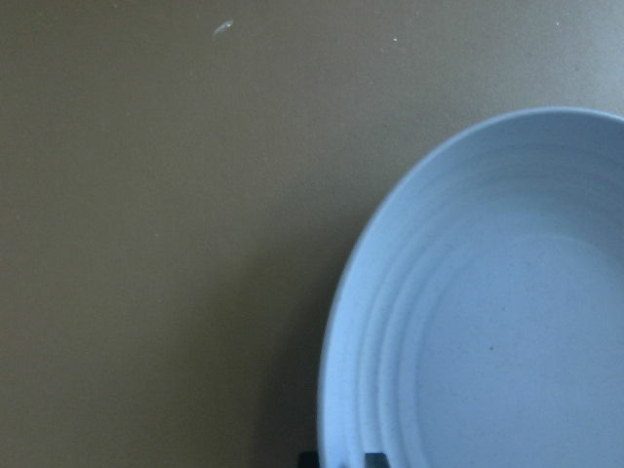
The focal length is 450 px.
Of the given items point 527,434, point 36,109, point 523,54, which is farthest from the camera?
point 523,54

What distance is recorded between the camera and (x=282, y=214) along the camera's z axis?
17.4cm

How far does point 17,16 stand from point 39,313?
0.351 ft

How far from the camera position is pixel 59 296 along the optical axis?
5.92 inches

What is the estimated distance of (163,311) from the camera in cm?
15.7

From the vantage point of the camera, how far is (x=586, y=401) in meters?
0.189

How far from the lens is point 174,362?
15.6cm

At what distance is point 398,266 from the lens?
6.86 inches

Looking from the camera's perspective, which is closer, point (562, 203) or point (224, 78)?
point (224, 78)

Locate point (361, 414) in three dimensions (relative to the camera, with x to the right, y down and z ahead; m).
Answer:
(0.017, 0.064, 0.163)

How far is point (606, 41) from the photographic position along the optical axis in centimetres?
23.0

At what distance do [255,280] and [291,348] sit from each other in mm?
28

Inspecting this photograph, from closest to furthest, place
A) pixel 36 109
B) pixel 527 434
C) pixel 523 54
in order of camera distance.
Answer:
pixel 36 109 → pixel 527 434 → pixel 523 54

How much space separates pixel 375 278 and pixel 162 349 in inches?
3.14

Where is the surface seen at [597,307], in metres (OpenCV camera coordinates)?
(0.125, 0.031, 0.198)

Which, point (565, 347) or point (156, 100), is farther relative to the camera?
point (565, 347)

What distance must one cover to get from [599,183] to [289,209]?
0.450ft

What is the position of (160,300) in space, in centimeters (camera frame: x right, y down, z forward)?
(-5.3, 2.2, 15.8)

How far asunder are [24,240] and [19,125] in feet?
0.133

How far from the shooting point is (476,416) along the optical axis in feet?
0.580

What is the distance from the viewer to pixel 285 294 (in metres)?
0.169

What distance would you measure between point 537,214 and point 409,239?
6.5 cm

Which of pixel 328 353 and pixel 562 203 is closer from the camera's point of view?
pixel 328 353
